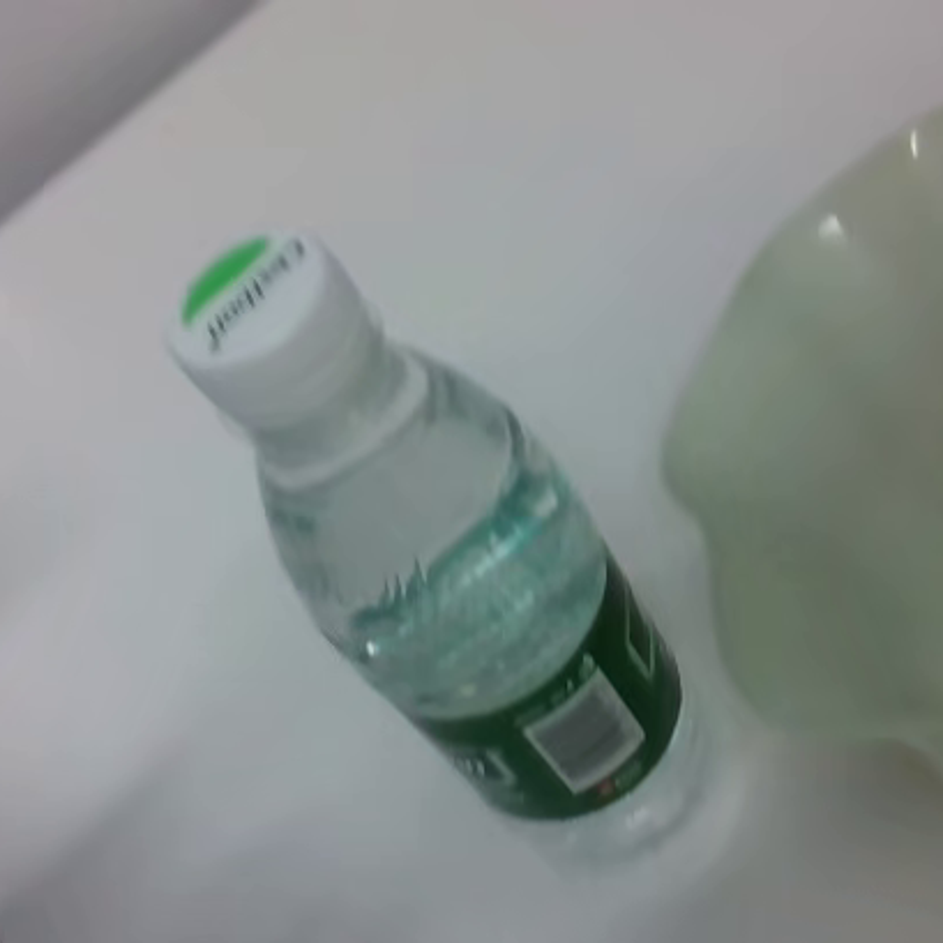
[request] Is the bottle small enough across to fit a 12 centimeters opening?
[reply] yes
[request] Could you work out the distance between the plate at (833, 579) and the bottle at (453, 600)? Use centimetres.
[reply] The segment joining the plate and the bottle has a length of 11.3 centimeters.
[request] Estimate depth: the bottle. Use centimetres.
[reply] In this image, the depth of the bottle is roughly 26.5 centimeters.
